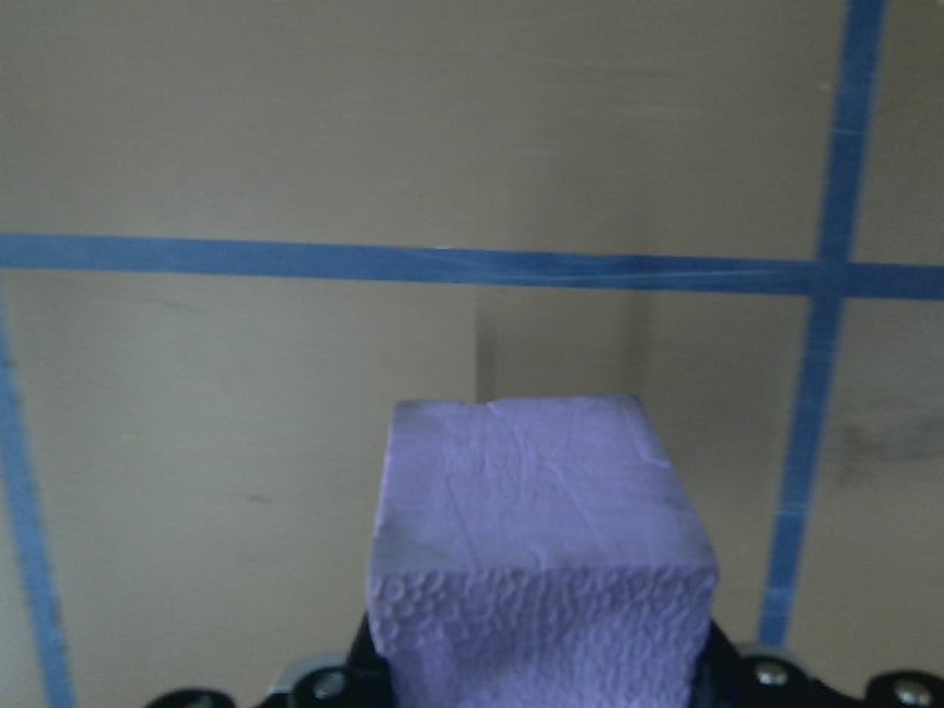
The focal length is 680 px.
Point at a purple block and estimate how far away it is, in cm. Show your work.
Pixel: (546, 571)
Endpoints: (372, 551), (711, 551)
Size in pixels = 711 - 372 = 339 px
Real size ~ 5.5 cm
Depth = focal length * real size / size in pixels = 680 * 5.5 / 339 = 11.0 cm
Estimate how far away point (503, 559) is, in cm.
10.7
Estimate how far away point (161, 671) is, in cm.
24.5
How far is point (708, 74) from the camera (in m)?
0.19
